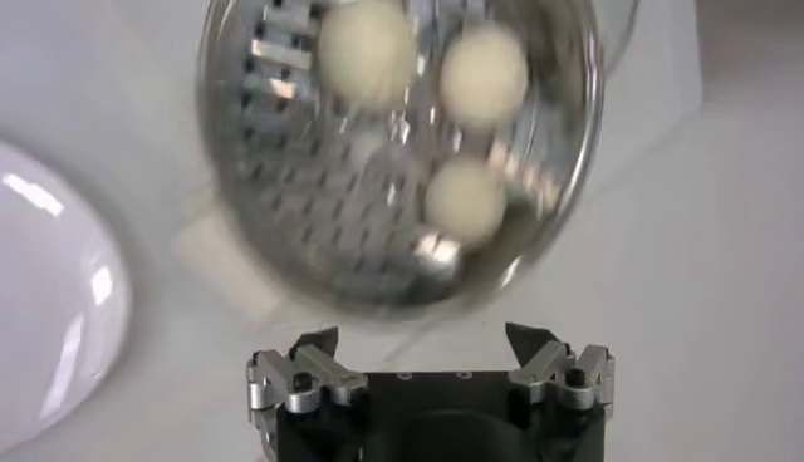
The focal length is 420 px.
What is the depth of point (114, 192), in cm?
39.3
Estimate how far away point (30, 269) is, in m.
0.378
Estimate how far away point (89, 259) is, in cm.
39.2
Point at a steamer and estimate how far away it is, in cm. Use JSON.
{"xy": [314, 163], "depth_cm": 32.4}
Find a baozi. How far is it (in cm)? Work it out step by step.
Location: (366, 50)
Edges: (318, 55), (415, 55)
Apparent size = 415 - 318 = 97 px
True size ≈ 6.6 cm
Depth = focal length · true size / apparent size = 420 · 6.6 / 97 = 28.6 cm
